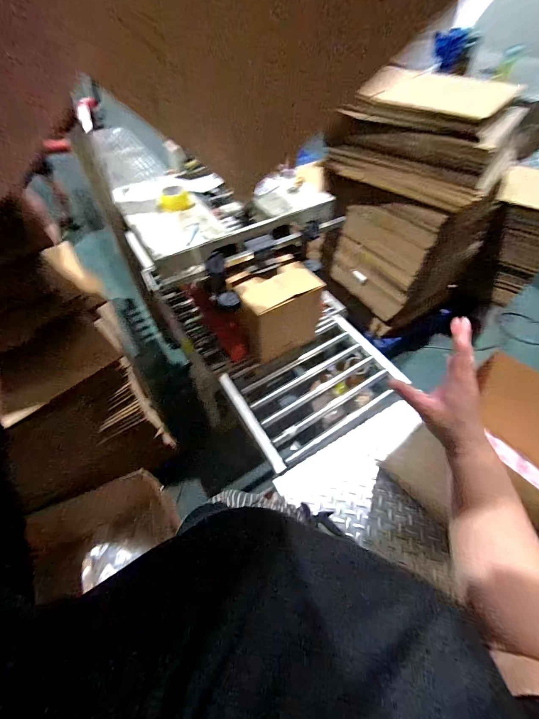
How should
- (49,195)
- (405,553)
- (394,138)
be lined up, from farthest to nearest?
(49,195) → (394,138) → (405,553)

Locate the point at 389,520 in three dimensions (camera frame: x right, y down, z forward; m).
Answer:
(0.340, 0.455, 0.834)

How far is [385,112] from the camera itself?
1120 millimetres

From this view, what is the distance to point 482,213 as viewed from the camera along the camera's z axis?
1323mm

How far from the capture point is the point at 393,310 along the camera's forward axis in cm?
144.7

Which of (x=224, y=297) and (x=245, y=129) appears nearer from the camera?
(x=224, y=297)

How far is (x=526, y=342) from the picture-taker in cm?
183.1

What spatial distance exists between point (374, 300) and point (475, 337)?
2.516 feet

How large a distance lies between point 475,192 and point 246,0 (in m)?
1.042

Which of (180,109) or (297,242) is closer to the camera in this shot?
(297,242)

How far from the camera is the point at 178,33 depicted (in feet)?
3.366

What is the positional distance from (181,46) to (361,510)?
168.4 centimetres

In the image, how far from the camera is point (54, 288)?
0.520 metres

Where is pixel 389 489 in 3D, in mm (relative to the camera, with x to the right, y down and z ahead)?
(355, 385, 870)

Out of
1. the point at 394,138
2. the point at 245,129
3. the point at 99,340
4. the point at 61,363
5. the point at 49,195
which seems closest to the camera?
the point at 61,363

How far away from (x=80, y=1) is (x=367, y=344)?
1.370 m

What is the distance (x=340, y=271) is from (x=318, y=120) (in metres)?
0.671

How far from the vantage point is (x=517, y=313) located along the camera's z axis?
183.5 cm

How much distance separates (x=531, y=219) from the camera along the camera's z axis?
1605 mm

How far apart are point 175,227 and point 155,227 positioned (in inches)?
2.73

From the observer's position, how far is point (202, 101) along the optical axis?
47.61 inches

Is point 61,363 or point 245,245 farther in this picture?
point 245,245

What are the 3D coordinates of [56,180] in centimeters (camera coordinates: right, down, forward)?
(-151.4, -127.4, 206.2)
